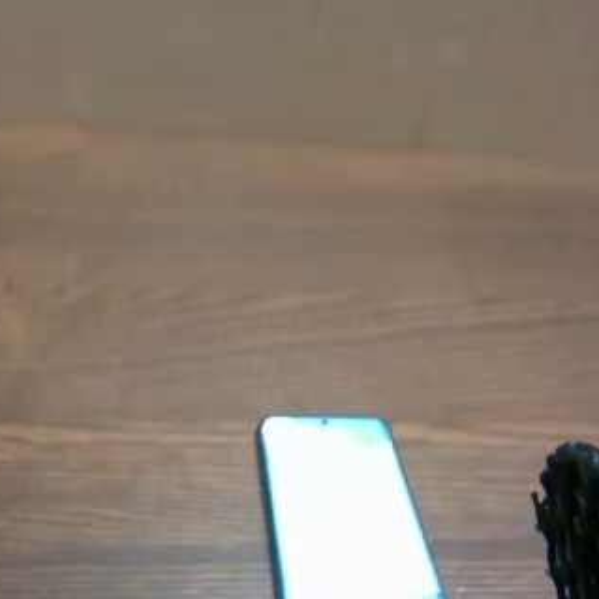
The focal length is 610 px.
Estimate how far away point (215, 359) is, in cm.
39.0
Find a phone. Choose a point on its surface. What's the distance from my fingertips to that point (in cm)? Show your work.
Where the fingertips would meet: at (207, 477), depth ≈ 9.5 cm
Phone: at (348, 534), depth ≈ 29.7 cm
Forward = object depth − fingertip depth = 29.7 − 9.5 = 20.2 cm
Right of the fingertips ≈ 6.7 cm
Down from the fingertips ≈ 10.0 cm
Distance = √(forward² + right² + down²) = √(20.2² + 6.7² + 10.0²) = 23.5 cm
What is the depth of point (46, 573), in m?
0.273
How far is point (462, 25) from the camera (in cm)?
60.6
